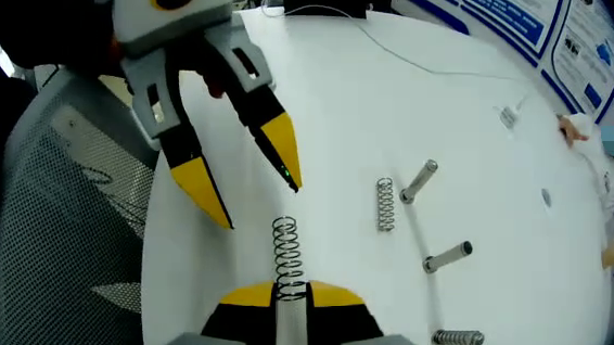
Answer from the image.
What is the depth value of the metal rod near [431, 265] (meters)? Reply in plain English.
0.168m or so.
